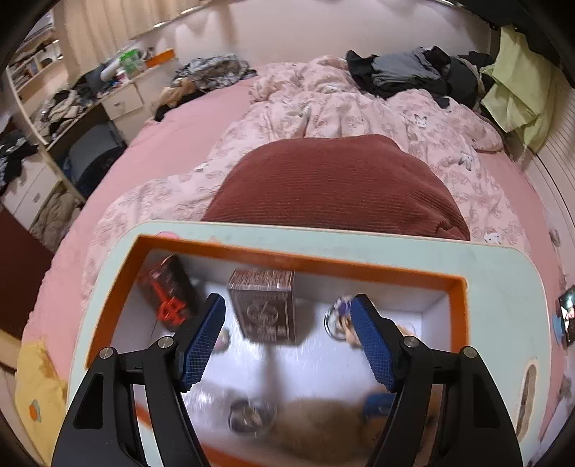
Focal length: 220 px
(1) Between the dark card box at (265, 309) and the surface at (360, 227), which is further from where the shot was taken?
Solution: Looks like the surface at (360, 227).
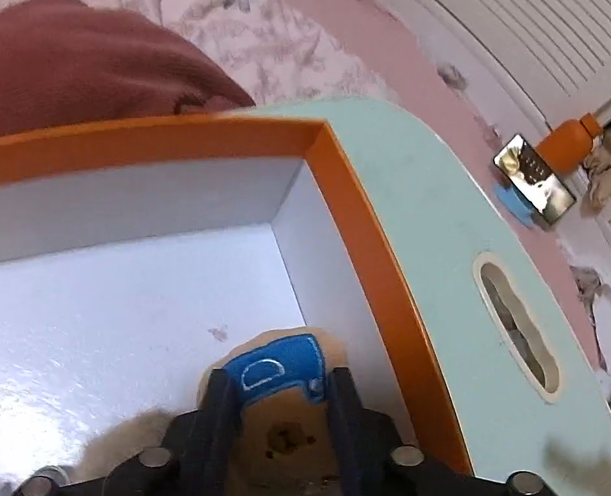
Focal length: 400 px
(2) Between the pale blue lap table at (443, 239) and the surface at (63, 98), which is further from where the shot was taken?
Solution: Looks like the pale blue lap table at (443, 239).
